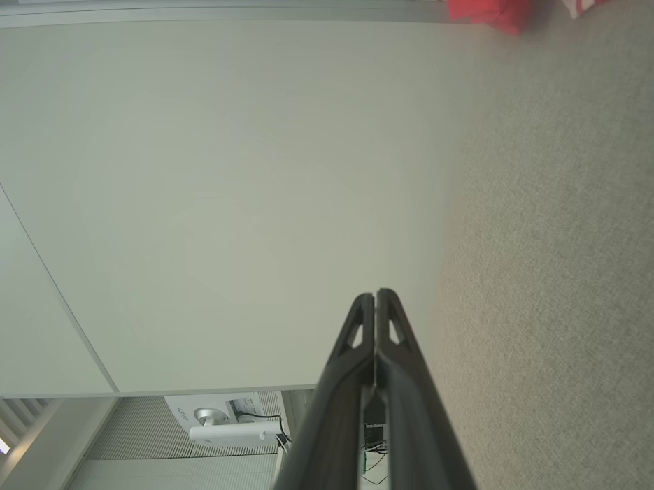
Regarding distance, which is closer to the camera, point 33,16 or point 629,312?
point 629,312

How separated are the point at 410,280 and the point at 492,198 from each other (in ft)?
1.971

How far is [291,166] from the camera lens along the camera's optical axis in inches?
30.06

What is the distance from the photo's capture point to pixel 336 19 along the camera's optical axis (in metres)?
0.646

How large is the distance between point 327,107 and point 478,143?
44.8 centimetres

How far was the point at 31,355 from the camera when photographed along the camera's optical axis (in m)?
0.972

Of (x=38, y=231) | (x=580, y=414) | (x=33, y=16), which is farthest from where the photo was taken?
(x=38, y=231)

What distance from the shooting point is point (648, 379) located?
12.4 cm

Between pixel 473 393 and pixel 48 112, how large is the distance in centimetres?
87.9

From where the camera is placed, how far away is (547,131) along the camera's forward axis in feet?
0.652

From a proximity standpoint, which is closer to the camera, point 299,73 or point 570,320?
point 570,320

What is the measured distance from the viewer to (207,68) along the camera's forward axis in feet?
2.283

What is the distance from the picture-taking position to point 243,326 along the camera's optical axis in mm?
958

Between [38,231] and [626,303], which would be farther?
[38,231]

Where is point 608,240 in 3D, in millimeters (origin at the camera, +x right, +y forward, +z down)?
(133, 147, -3)

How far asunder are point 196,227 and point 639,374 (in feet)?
2.728

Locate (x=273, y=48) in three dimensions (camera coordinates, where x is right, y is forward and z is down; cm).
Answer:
(-9.5, 67.4, -36.0)

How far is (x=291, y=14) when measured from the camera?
0.647m

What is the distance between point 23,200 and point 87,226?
0.128 m

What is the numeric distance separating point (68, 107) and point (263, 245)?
0.444 m

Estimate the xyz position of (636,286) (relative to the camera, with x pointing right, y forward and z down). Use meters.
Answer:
(0.134, 0.130, 0.017)

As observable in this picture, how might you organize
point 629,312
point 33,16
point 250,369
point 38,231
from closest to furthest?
1. point 629,312
2. point 33,16
3. point 38,231
4. point 250,369

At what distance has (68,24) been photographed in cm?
66.1
